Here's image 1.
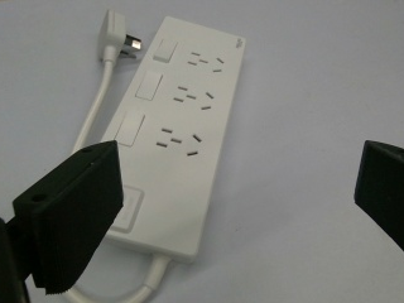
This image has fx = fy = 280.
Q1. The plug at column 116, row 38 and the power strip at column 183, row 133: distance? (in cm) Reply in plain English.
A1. A straight line from the plug at column 116, row 38 to the power strip at column 183, row 133 would be 10.8 cm long.

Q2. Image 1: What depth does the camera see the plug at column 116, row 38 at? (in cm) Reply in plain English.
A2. From the look of it, the plug at column 116, row 38 is 24.2 cm from the camera.

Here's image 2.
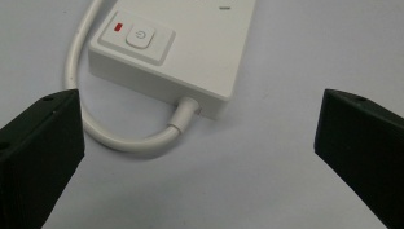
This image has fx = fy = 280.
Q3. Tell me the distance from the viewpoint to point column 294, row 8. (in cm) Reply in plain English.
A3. Point column 294, row 8 sits 24.3 cm from the camera.

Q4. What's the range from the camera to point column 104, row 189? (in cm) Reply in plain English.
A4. Point column 104, row 189 has a depth from the camera of 14.3 cm.

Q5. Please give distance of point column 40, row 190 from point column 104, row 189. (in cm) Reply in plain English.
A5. A string stretched from point column 40, row 190 to point column 104, row 189 would measure 7.5 cm.

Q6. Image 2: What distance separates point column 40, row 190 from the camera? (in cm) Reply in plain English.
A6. Seen from the camera, point column 40, row 190 lies at a depth of 7.1 cm.

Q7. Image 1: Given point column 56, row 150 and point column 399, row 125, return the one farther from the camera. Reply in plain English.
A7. From the camera's viewpoint, the farther of point column 56, row 150 and point column 399, row 125 is point column 399, row 125.

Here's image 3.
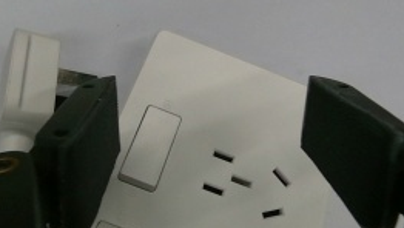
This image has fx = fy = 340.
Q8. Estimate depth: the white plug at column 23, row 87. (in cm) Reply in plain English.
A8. The white plug at column 23, row 87 is at a depth of 11.0 cm.

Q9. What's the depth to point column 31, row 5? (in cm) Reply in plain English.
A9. In this image, the depth of point column 31, row 5 is roughly 15.5 cm.

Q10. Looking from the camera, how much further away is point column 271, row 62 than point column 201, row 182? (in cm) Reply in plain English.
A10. Behind point column 201, row 182, at a greater camera distance, sits point column 271, row 62, by 5.0 cm.

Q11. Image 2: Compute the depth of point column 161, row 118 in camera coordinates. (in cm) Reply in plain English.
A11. Point column 161, row 118 is at a depth of 16.8 cm.

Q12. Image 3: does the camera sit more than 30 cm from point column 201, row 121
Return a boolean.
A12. False

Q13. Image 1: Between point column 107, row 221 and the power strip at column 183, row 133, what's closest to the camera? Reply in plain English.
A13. Of point column 107, row 221 and the power strip at column 183, row 133, nearest the camera position is point column 107, row 221.

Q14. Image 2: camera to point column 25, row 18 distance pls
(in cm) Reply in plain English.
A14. The z-distance from the camera to point column 25, row 18 is 17.5 cm.

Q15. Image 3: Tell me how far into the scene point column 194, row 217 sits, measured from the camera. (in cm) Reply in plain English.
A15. The distance between the lens and point column 194, row 217 is 11.7 cm.

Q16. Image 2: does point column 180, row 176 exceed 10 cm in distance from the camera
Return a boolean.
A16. True

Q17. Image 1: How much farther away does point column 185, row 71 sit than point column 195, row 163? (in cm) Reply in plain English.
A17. Subtracting the depth of point column 195, row 163 from that of point column 185, row 71 gives 4.2 cm.

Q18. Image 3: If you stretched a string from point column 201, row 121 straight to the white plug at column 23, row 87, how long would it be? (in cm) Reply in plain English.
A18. The estimated distance from the white plug at column 23, row 87 to point column 201, row 121 is 6.4 cm.

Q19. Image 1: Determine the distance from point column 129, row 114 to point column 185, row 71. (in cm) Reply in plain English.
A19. The segment joining point column 129, row 114 and point column 185, row 71 has a length of 6.4 cm.

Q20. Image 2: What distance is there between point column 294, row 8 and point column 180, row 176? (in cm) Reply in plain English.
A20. The Euclidean distance from point column 294, row 8 to point column 180, row 176 measures 17.8 cm.

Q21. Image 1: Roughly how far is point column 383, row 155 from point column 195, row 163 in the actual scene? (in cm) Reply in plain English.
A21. distance from point column 383, row 155 to point column 195, row 163 is roughly 13.2 cm

